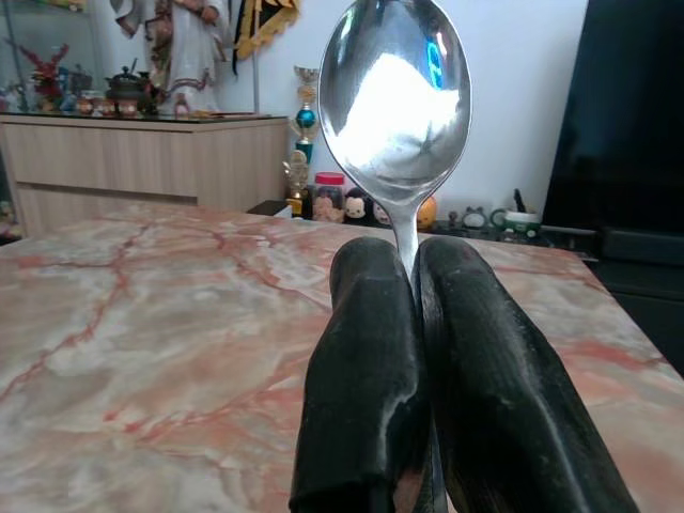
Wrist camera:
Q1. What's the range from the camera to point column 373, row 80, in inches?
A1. 4.4 in

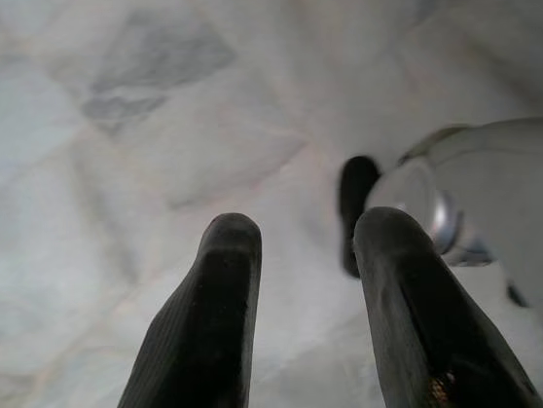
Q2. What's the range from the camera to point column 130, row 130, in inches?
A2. 24.8 in

